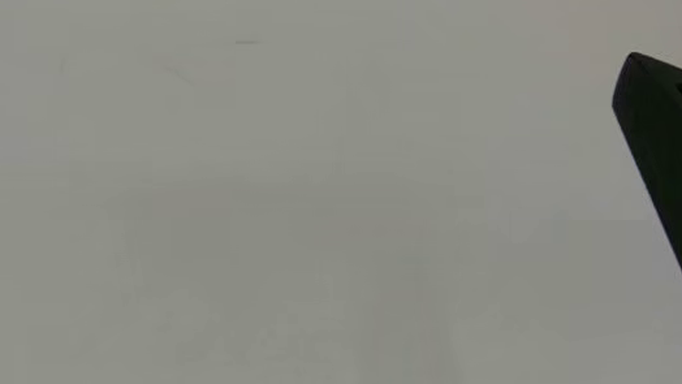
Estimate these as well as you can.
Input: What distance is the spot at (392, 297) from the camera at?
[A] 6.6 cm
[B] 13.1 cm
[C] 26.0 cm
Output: [C]
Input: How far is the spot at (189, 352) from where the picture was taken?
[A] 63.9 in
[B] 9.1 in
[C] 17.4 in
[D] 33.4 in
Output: [B]
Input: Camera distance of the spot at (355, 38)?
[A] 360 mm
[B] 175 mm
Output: [A]
